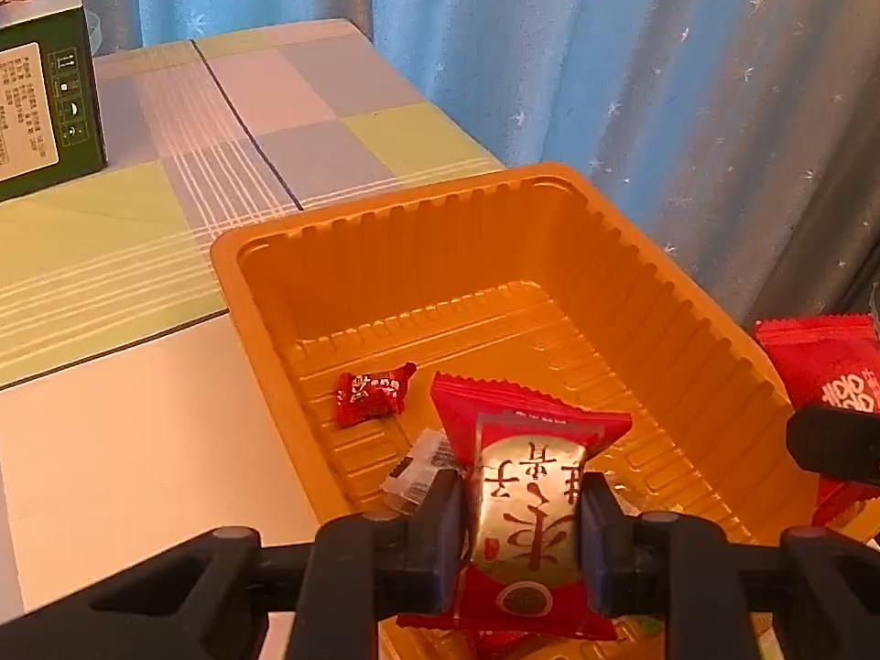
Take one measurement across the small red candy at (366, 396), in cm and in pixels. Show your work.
True size ≈ 3.7 cm
Edge pixels: (334, 402), (408, 390)
Apparent size = sqrt((408 - 334)^2 + (402 - 390)^2) = 75 px
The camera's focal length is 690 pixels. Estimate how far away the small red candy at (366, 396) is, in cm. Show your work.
Depth = focal length * true size / apparent size = 690 * 3.7 / 75 = 34.0 cm
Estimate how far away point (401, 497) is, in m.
0.277
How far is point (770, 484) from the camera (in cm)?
30.7
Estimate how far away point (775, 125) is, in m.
1.004
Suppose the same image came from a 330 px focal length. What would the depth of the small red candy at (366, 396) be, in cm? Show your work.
Depth = focal length * true size / apparent size = 330 * 3.7 / 75 = 16.3 cm
